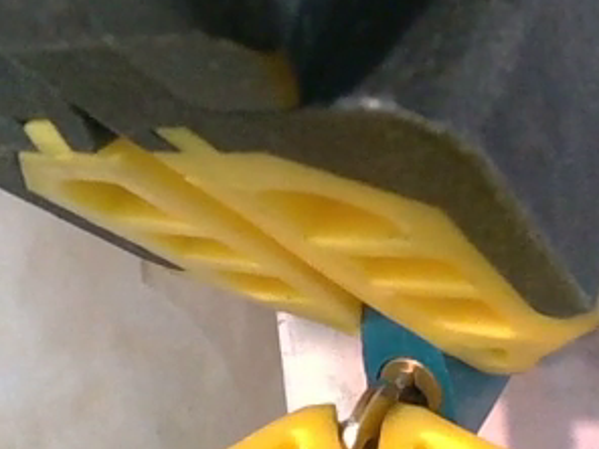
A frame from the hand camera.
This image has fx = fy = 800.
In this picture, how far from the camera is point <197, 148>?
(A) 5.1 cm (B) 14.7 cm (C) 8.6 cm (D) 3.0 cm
A

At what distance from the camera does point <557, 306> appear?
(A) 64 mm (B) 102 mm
A

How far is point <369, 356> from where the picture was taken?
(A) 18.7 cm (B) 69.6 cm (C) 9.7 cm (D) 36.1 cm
C

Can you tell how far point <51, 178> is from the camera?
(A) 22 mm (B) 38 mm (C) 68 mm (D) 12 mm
C

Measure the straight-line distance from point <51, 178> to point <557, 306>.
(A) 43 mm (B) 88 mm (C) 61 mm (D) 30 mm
A

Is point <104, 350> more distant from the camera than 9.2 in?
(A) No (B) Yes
A

